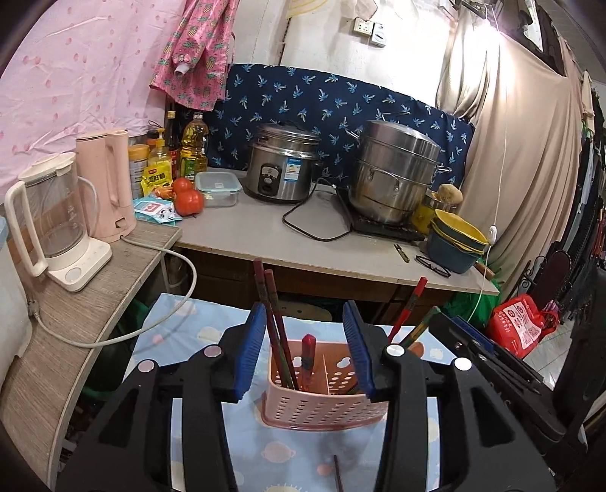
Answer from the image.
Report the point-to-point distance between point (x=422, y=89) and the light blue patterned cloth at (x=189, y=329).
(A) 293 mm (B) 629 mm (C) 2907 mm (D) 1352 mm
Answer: D
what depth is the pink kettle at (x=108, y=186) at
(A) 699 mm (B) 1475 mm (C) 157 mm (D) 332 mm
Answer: D
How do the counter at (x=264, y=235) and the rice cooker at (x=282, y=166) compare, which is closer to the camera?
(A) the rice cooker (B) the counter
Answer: B
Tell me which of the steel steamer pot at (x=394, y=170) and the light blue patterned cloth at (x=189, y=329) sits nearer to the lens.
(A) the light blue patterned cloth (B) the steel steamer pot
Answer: A
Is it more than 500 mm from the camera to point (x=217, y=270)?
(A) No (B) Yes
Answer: B
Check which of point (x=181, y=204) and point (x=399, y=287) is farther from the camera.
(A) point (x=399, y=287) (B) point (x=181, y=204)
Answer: A
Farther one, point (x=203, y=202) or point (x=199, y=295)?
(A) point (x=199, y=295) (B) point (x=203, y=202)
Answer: A
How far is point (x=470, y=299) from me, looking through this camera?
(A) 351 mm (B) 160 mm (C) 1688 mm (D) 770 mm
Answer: D
